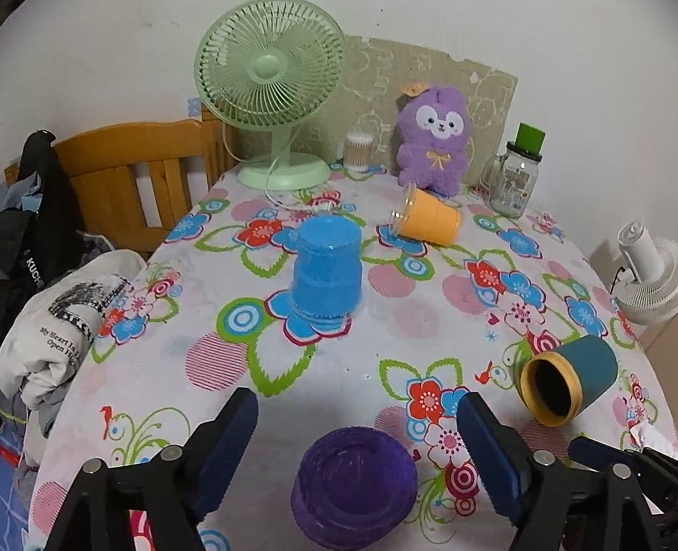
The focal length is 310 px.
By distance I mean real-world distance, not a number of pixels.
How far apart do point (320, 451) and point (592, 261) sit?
1.007 meters

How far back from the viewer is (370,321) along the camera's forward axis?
11.28 inches

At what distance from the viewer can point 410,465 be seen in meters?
0.113

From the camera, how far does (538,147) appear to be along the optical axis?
17.05 inches

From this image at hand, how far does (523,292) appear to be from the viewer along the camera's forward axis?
34.4 centimetres

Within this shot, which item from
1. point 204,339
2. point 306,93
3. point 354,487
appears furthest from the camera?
point 306,93

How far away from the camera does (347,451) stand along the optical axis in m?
0.115

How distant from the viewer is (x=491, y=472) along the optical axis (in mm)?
73

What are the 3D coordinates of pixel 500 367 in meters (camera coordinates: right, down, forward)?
(0.154, 0.085, 0.252)

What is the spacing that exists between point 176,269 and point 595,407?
0.497m

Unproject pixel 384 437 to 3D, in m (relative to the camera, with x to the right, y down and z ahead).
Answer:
(0.020, 0.072, 0.121)

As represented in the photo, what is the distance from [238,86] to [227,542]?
19.33 inches

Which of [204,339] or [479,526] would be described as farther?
[204,339]

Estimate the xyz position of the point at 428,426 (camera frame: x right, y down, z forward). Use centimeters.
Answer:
(6.8, 11.5, 20.5)

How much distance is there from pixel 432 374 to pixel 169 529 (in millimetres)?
236

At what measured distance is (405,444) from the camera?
0.636ft

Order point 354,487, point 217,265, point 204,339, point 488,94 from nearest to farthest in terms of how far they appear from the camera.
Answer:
point 354,487, point 204,339, point 217,265, point 488,94

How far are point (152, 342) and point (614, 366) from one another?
1.472ft

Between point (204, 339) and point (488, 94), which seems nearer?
point (204, 339)

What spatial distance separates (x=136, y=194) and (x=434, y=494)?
87.4cm

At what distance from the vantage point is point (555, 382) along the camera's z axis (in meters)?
0.225

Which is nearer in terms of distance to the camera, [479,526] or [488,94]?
[479,526]

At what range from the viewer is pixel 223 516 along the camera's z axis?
141 mm
